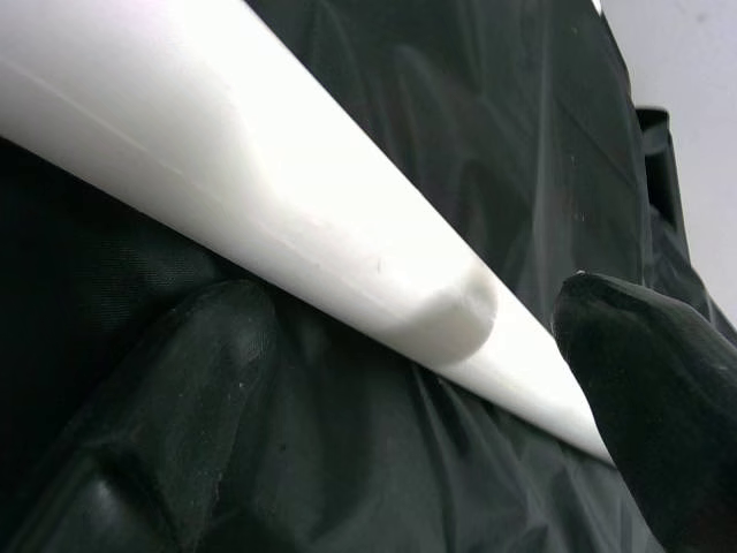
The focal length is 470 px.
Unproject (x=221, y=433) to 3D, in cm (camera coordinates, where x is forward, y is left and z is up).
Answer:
(7.5, 2.4, -2.6)

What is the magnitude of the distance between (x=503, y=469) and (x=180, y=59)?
5.73 inches

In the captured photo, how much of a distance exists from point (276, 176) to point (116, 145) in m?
0.024

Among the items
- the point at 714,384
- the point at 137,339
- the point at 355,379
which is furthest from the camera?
the point at 355,379

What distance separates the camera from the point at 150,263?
0.088 m

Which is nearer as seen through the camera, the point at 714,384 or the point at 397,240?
the point at 714,384

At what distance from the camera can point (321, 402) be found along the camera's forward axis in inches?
4.46

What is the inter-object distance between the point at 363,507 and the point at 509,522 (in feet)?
0.223

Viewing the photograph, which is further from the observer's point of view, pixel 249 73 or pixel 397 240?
pixel 397 240

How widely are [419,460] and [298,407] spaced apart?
4.2 centimetres

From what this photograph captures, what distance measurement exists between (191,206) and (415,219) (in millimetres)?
47

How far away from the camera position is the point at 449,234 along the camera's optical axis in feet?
0.370

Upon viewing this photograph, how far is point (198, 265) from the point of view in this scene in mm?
94

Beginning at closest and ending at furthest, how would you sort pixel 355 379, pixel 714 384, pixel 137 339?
pixel 714 384 < pixel 137 339 < pixel 355 379

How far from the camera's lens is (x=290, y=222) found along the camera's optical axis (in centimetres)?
8.3

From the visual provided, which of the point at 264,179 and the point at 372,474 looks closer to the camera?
the point at 264,179

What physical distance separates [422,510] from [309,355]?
5.4 centimetres

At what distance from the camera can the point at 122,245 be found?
0.282 feet

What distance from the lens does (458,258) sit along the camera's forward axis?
4.39 inches

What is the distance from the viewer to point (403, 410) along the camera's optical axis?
0.420ft

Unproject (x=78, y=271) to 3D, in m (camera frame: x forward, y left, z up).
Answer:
(0.081, 0.051, 0.001)

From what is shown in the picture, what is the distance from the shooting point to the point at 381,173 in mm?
95

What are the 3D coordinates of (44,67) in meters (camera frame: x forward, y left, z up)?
(0.058, 0.041, 0.026)
